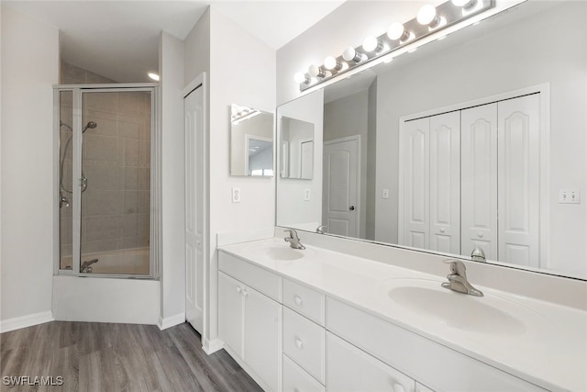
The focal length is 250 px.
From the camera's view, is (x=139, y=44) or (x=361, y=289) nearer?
(x=361, y=289)

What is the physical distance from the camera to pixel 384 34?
143cm

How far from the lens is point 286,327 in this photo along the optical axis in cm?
124

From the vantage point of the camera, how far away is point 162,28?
2104 mm

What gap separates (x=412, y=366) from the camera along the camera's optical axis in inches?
30.3

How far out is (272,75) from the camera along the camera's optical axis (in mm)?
2178

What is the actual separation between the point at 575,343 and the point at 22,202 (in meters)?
3.26

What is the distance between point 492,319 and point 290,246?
1219mm

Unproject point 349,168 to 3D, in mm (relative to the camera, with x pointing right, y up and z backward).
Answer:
(368, 180, -1646)

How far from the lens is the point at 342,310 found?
0.97 metres

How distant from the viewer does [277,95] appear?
218cm

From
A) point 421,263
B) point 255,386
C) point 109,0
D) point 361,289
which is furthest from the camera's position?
point 109,0

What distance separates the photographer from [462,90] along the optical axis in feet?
3.78

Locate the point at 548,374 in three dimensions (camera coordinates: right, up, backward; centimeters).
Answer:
(57, -40, -57)

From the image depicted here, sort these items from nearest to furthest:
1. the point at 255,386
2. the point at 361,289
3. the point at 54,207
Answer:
the point at 361,289
the point at 255,386
the point at 54,207

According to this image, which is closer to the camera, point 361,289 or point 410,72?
point 361,289

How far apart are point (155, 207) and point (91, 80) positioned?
1.91 m

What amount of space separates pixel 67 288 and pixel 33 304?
0.81 feet

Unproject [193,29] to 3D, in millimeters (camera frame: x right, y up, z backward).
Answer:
(-805, 1343, -2041)

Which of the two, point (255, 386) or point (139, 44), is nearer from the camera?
point (255, 386)

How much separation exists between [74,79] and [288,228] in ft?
9.52

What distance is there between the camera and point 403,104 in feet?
4.49

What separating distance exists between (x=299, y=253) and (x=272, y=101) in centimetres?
130
